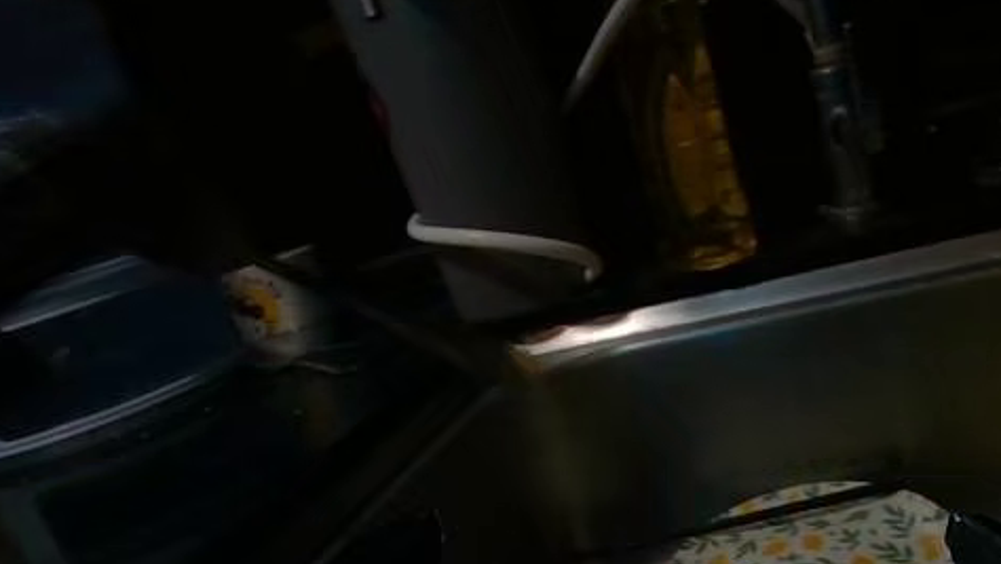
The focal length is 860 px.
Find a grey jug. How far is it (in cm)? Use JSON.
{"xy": [480, 108], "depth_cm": 55.4}
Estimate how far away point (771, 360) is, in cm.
55.9
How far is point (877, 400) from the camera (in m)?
0.549
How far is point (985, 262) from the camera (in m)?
0.502
